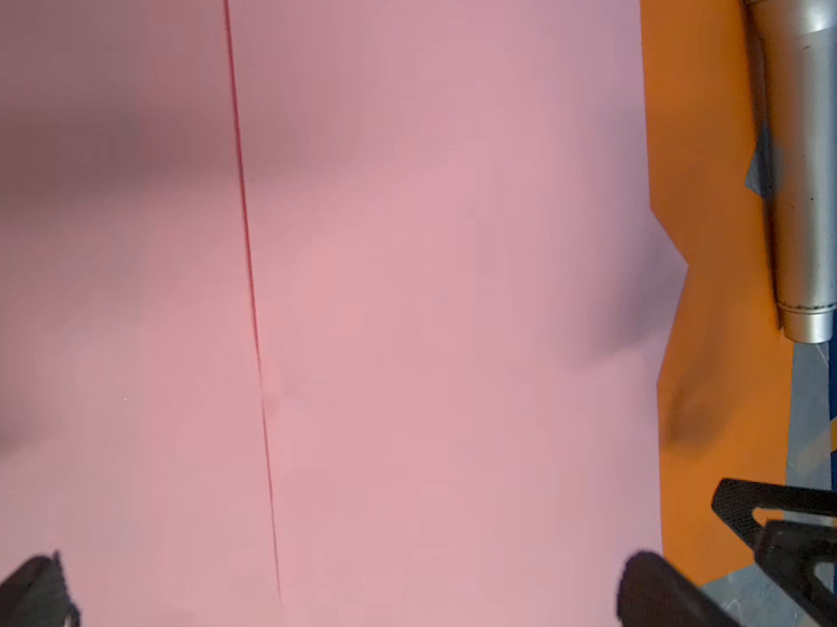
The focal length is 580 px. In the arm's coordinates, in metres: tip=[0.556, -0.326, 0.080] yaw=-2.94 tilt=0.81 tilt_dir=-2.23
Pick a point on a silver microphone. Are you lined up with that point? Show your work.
Silver microphone: pixel (802, 124)
Going straight down, the gripper lands at: (204, 489)
Offset right in the picture: about 0.343 m
Offset up in the picture: about 0.126 m
Picture right, in the arm's axes = (cos(yaw), sin(yaw)) = (cos(-2.94), sin(-2.94)) = (-0.980, -0.200)
Picture up, in the arm's axes = (-sin(yaw), cos(yaw)) = (0.200, -0.980)
Move = offset right * picture right + offset up * picture up = 0.343 * (-0.980, -0.200) + 0.126 * (0.200, -0.980) = (-0.311, -0.192) m
New position = tip + move = (0.556, -0.326) + (-0.311, -0.192) = (0.245, -0.518) m
Length of the move = sqrt((-0.311)^2 + (-0.192)^2) = 0.365 m
Lined up (within 0.02 m)? 0.365 >= 0.02, so no
